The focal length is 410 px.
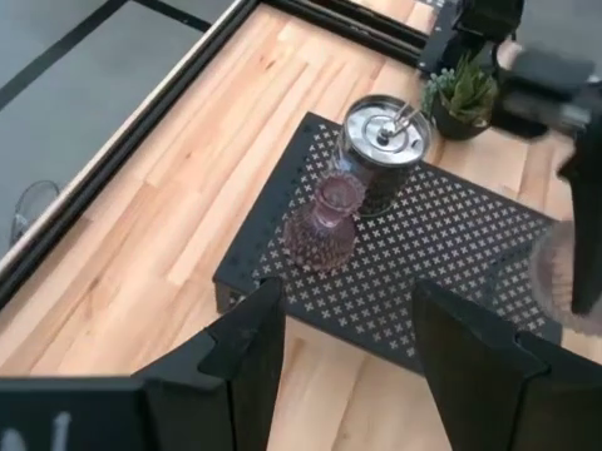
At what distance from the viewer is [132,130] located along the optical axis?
557mm

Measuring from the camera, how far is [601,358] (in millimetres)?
513

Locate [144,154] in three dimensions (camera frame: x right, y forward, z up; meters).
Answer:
(-0.213, 0.561, 0.097)

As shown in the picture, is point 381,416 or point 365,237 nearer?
point 365,237

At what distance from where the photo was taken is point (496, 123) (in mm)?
213

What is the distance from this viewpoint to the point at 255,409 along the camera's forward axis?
0.072 m

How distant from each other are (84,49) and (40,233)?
1.611 metres

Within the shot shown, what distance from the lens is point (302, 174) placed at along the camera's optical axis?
415 millimetres

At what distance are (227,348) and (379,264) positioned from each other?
32.7 cm

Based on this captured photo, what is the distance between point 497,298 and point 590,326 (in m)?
0.214

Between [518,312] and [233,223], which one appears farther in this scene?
[233,223]

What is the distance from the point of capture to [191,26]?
1.907m

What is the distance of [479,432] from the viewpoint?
0.231ft

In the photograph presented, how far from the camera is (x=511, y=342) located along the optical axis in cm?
6.8

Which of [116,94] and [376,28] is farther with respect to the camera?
[116,94]

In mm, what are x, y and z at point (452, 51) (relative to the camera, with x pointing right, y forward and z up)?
(247, 654, 284)

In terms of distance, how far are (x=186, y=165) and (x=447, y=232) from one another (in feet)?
1.159

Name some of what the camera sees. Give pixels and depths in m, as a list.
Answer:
- silver metal holder [385,135]: 0.341 m
